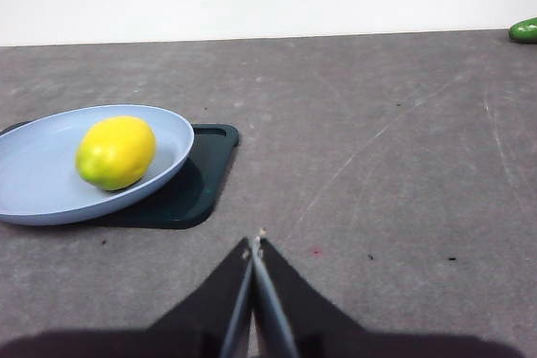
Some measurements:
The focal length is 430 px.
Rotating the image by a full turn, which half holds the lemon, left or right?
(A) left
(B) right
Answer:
A
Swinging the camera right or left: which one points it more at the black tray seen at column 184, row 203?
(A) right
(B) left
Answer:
B
